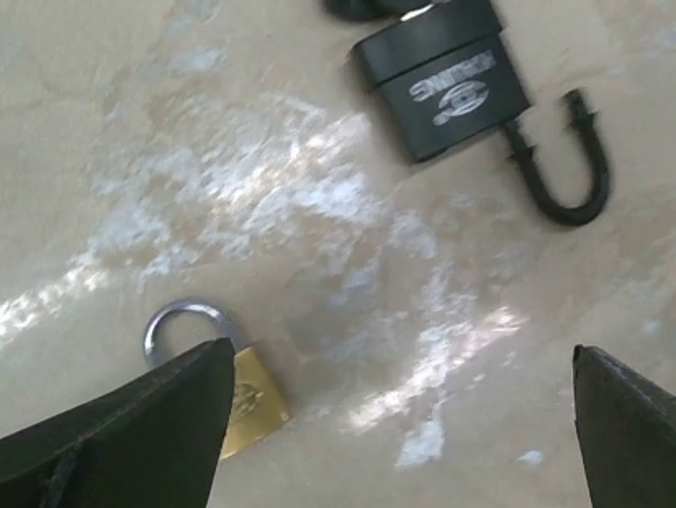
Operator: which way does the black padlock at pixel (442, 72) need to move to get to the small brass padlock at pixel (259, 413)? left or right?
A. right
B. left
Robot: B. left
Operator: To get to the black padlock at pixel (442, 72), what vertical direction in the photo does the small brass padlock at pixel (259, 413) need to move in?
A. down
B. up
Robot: B. up
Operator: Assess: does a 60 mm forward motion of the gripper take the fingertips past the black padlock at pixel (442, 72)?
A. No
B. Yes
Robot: A. No
